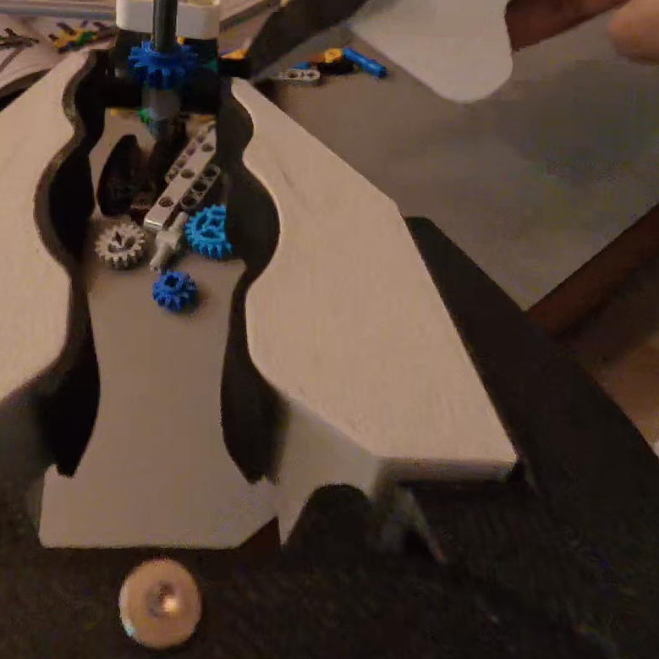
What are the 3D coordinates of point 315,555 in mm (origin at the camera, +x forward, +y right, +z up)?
(65, -2, -17)

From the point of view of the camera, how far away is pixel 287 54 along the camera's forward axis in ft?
0.669

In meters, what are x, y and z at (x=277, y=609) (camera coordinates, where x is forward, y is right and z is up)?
(0.058, -0.005, -0.019)

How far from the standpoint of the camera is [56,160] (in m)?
0.093

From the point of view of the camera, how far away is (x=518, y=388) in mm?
81

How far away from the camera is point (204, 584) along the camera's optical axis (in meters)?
0.058

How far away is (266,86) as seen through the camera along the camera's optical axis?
28.7 cm

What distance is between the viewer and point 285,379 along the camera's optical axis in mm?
76

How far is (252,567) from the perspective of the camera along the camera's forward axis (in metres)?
0.059

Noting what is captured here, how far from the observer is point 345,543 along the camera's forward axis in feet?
0.216

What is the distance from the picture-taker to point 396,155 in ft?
0.842
